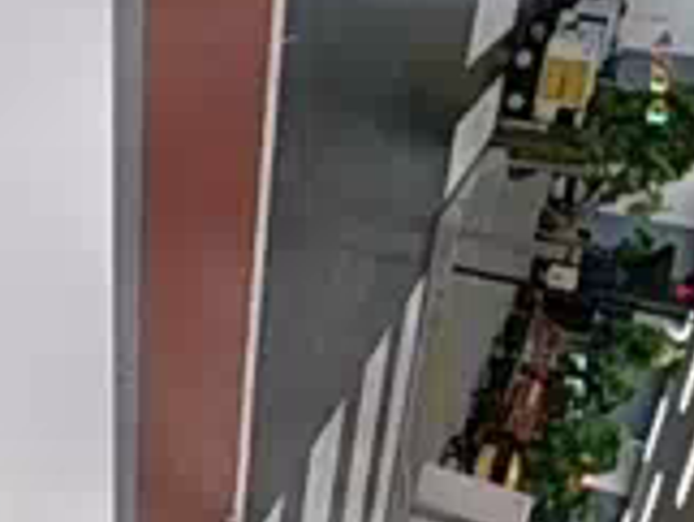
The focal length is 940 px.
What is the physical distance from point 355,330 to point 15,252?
484.5cm

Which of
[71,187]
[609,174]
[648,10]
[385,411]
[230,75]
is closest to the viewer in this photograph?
[71,187]

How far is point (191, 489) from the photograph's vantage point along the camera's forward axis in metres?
3.18

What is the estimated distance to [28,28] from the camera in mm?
382

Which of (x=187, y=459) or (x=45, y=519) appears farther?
(x=187, y=459)

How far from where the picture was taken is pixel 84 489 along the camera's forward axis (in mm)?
522

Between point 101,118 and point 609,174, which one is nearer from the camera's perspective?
point 101,118

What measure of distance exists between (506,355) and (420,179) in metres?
7.35

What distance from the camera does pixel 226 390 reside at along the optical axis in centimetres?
330.2

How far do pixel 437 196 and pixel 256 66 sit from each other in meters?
4.03

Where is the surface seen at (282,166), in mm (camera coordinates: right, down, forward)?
(-245, -337, 3390)

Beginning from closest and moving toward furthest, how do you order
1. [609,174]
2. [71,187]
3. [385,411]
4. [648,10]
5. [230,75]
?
1. [71,187]
2. [230,75]
3. [385,411]
4. [609,174]
5. [648,10]

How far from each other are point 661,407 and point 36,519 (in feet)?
46.66

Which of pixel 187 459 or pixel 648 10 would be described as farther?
pixel 648 10

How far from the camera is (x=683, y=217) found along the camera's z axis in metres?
14.20

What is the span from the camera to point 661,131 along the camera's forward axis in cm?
907.8

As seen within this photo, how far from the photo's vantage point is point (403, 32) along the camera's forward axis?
15.603ft

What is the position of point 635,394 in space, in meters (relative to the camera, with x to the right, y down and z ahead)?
(3.956, 1.920, 14.206)

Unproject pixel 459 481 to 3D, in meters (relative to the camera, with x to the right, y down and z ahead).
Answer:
(0.866, 1.795, 7.840)

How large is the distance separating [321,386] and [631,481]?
10.10m

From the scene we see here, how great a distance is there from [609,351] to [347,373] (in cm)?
924.1

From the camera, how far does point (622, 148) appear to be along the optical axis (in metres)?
9.03

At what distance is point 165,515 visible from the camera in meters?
2.98
